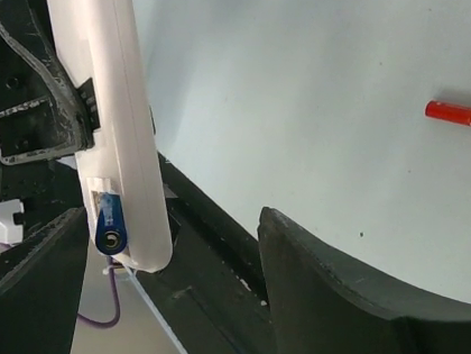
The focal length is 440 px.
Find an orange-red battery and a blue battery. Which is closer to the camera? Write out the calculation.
Orange-red battery: at (469, 116), depth ≈ 24.4 cm
Blue battery: at (109, 230), depth ≈ 14.2 cm
Compare the depths: 14.2 < 24.4
Closer: blue battery
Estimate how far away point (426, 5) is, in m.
0.270
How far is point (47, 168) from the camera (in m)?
0.339
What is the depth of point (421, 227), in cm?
27.3
